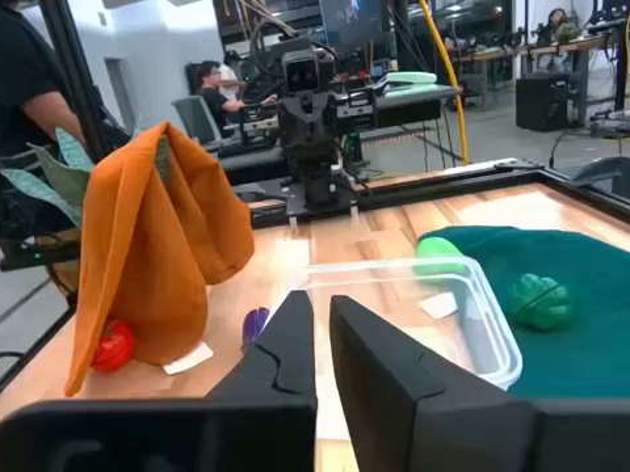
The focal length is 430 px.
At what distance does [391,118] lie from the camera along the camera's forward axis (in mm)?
1053

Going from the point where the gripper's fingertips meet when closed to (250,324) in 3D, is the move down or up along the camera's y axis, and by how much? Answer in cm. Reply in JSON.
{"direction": "down", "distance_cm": 6.6}

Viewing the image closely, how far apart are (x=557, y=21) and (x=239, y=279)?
472.9cm

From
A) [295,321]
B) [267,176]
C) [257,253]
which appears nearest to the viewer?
[295,321]

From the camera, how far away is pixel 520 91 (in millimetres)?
4448

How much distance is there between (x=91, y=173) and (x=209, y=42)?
4.733m

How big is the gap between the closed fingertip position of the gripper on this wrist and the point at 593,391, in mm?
294

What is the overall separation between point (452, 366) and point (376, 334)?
0.61 inches

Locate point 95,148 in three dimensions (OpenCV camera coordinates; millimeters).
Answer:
(-376, -150, 697)

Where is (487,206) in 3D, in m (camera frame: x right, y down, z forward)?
(0.263, -0.045, 0.687)

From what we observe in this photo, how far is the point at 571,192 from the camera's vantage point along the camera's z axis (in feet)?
2.207

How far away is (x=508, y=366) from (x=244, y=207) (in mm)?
331

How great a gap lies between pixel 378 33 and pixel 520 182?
46.6 cm

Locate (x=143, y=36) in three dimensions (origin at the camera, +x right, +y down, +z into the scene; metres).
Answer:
(-1.822, -2.132, 4.380)

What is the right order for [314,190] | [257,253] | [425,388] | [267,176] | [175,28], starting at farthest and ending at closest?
[175,28] > [267,176] > [314,190] > [257,253] > [425,388]

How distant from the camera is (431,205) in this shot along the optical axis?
0.736m

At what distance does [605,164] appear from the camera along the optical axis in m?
0.656

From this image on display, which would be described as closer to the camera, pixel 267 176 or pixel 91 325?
pixel 91 325

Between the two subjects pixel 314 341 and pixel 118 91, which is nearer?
pixel 314 341

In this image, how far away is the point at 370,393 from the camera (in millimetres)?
76

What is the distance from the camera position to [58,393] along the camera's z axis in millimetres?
396

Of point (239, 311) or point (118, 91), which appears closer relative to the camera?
point (239, 311)

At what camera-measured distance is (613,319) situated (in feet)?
1.237

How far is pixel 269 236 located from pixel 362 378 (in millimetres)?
644

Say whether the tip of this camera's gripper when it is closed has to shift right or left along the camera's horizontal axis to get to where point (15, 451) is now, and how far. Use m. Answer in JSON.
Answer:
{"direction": "left", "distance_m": 0.026}

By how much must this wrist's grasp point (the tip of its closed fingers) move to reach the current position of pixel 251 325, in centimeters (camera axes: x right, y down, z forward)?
(-6.1, 6.7, 29.6)

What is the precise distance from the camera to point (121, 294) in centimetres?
41.7
